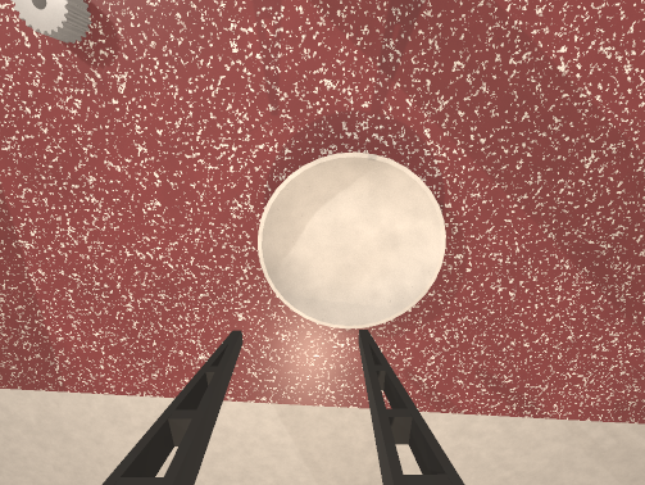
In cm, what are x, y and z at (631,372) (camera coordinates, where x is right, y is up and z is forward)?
(29.6, -12.4, 28.2)

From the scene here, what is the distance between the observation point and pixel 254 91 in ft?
0.690

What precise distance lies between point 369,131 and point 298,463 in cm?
172.7

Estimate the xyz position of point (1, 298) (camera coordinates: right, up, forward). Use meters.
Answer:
(-0.298, -0.051, 0.275)

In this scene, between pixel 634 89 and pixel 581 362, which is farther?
pixel 581 362

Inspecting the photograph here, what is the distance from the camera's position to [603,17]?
7.46 inches

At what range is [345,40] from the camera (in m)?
0.198

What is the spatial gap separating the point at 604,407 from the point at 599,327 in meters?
0.100

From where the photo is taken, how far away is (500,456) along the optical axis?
1.410 m

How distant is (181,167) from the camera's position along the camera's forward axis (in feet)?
0.754

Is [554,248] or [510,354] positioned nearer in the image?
[554,248]

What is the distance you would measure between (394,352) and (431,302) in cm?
6.2

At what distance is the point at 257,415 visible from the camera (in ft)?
4.491

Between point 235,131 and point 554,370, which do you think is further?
point 554,370

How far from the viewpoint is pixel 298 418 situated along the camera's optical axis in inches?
53.90

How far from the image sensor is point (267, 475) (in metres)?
1.504

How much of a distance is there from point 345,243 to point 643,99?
0.758 feet
